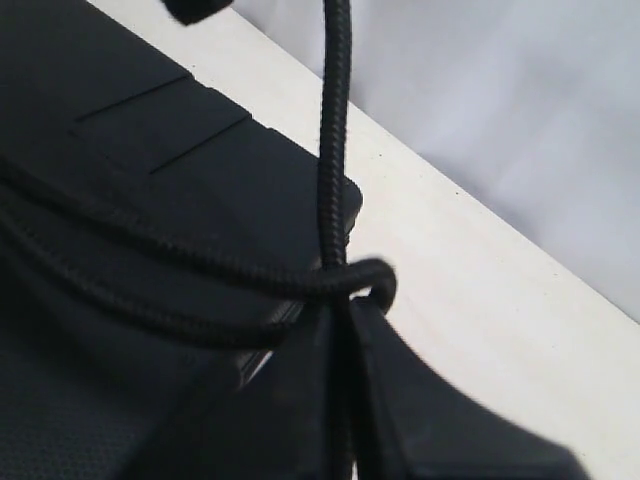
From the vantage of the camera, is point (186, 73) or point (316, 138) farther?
point (316, 138)

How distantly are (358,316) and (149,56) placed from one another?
0.219 metres

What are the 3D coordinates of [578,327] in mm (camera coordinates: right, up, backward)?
(189, -78, -363)

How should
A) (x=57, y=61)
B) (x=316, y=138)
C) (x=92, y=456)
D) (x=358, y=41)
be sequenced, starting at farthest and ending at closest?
(x=358, y=41)
(x=316, y=138)
(x=57, y=61)
(x=92, y=456)

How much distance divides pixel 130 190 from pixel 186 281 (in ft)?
0.151

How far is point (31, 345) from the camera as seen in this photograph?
0.144 m

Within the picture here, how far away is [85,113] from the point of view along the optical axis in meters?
0.214

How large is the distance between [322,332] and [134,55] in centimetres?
22.0

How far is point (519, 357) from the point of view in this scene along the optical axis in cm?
31.3

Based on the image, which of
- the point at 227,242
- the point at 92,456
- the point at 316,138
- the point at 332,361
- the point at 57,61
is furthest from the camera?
the point at 316,138

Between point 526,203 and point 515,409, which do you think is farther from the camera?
point 526,203

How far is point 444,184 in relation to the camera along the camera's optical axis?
1.447ft

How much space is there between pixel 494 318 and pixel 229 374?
223mm

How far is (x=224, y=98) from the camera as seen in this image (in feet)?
0.878

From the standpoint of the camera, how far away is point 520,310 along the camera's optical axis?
13.75 inches

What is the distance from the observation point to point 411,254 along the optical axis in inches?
13.65

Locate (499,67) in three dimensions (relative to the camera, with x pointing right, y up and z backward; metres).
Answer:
(0.148, 0.125, -0.407)

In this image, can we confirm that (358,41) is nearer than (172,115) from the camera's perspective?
No

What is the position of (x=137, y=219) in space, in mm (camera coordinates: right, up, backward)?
(-67, 0, -182)

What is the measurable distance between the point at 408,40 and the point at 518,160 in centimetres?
14.3

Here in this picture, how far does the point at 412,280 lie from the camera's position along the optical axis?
1.072 feet

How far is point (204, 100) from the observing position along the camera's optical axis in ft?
0.848

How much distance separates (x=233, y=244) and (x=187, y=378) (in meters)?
0.060
